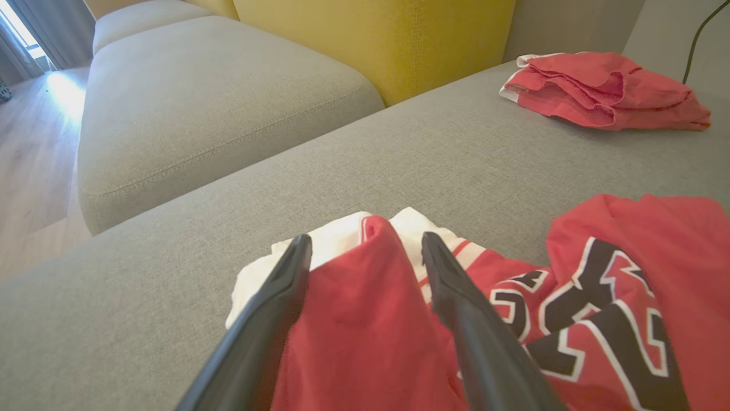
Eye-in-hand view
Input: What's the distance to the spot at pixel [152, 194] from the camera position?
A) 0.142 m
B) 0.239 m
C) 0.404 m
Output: C
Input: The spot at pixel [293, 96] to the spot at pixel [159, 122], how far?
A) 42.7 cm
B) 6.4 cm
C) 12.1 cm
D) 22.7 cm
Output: D
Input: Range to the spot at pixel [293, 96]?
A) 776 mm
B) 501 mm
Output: B
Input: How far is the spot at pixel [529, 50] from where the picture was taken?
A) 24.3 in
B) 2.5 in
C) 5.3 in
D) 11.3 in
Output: A
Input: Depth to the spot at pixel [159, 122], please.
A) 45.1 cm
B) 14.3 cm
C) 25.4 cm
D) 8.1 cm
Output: A
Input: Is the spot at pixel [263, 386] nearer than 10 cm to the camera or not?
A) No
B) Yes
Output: B
